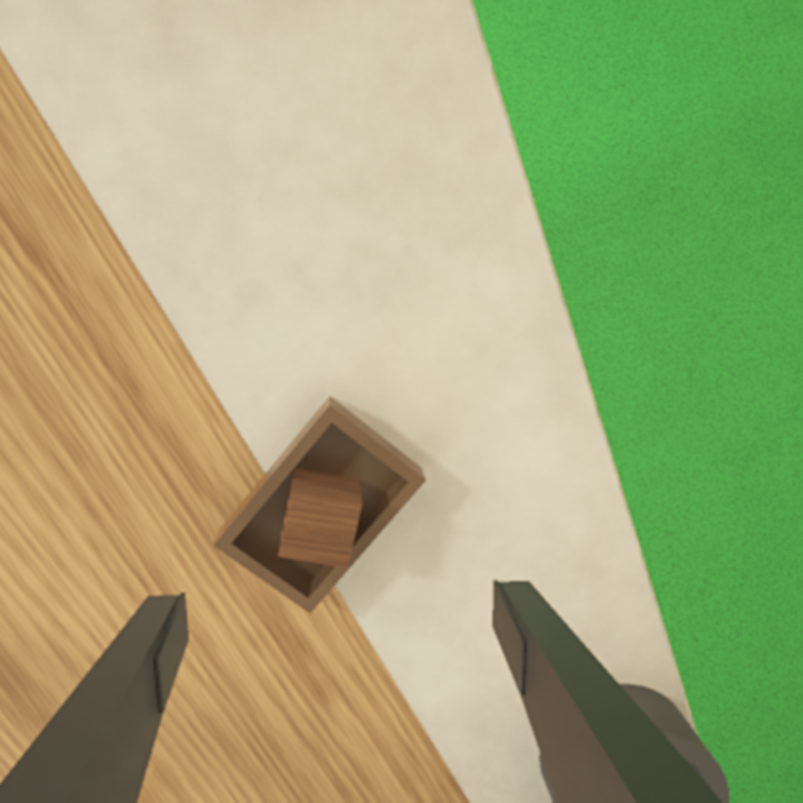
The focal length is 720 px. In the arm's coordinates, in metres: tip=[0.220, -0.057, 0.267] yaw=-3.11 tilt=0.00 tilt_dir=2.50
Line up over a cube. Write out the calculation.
Cube: pixel (320, 517)
Going straight down, the gripper lands at: (334, 377)
Gap right in the image ≈ -0.009 m
Gap up in the image ≈ -0.065 m
Image right, in the arm's axes = (cos(yaw), sin(yaw)) = (cos(-3.11), sin(-3.11)) = (-1.000, -0.032)
Image up, in the arm's axes = (-sin(yaw), cos(yaw)) = (0.032, -1.000)
Move = gap right · image right + gap up · image up = -0.009 · (-1.000, -0.032) + (-0.065) · (0.032, -1.000) = (0.007, 0.065) m
New position = tip + move = (0.220, -0.057) + (0.007, 0.065) = (0.227, 0.008) m
Length of the move = √(0.007² + 0.065²) = 0.065 m
Lined up before the move (within 0.02 m)? 0.065 ≥ 0.02, so no
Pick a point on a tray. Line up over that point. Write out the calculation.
Tray: pixel (323, 460)
Going straight down, the gripper lands at: (334, 377)
Gap right in the image ≈ -0.007 m
Gap up in the image ≈ -0.046 m
Image right, in the arm's axes = (cos(yaw), sin(yaw)) = (cos(-3.11), sin(-3.11)) = (-1.000, -0.032)
Image up, in the arm's axes = (-sin(yaw), cos(yaw)) = (0.032, -1.000)
Move = gap right · image right + gap up · image up = -0.007 · (-1.000, -0.032) + (-0.046) · (0.032, -1.000) = (0.006, 0.046) m
New position = tip + move = (0.220, -0.057) + (0.006, 0.046) = (0.226, -0.011) m
Length of the move = √(0.006² + 0.046²) = 0.046 m
Lined up before the move (within 0.02 m)? 0.046 ≥ 0.02, so no
